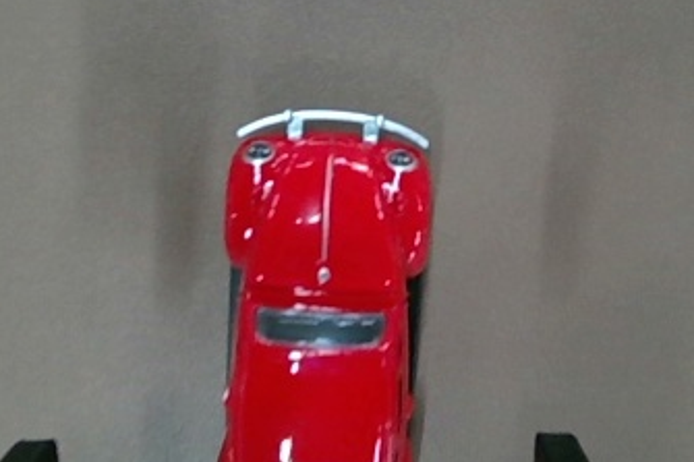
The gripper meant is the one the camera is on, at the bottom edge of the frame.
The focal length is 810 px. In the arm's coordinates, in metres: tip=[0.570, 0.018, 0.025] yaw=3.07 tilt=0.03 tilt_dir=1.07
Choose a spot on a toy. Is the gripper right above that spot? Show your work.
Toy: at (320, 382)
Where the gripper would land: (302, 453)
Offset right in the image ≈ 0.005 m
Offset up in the image ≈ 0.018 m
Image right, in the arm's axes = (cos(yaw), sin(yaw)) = (cos(3.07), sin(3.07)) = (-0.997, 0.072)
Image up, in the arm's axes = (-sin(yaw), cos(yaw)) = (-0.072, -0.997)
Move = offset right · image right + offset up · image up = 0.005 · (-0.997, 0.072) + 0.018 · (-0.072, -0.997) = (-0.006, -0.018) m
Goal = tip + move = (0.570, 0.018) + (-0.006, -0.018) = (0.564, 0.000) m
Length of the move = √((-0.006)² + (-0.018)²) = 0.019 m
Lined up (within 0.02 m)? 0.019 < 0.02, so yes
